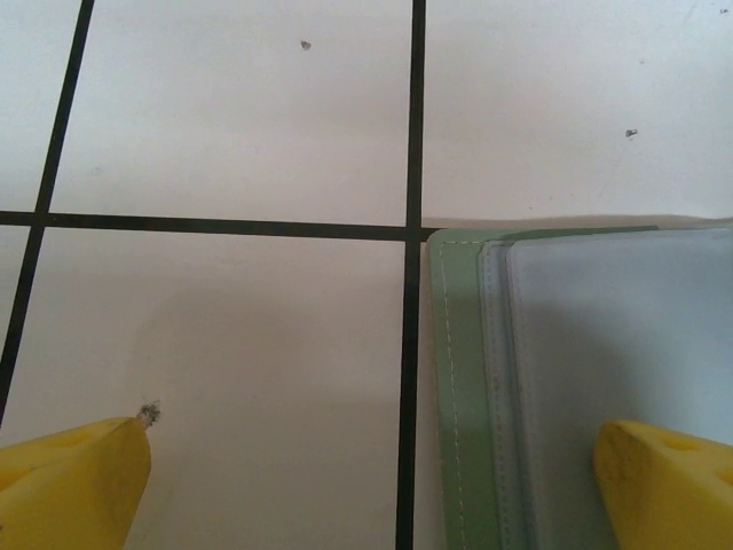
(1) What depth does the camera see the spot at pixel (507, 366) at?
Solution: 0.103 m
(2) Tell which is farther away: the spot at pixel (55, 480) or the spot at pixel (537, 402).
Solution: The spot at pixel (537, 402)
(3) Is the spot at pixel (580, 476) farther from the camera than the spot at pixel (387, 225)?
Solution: No
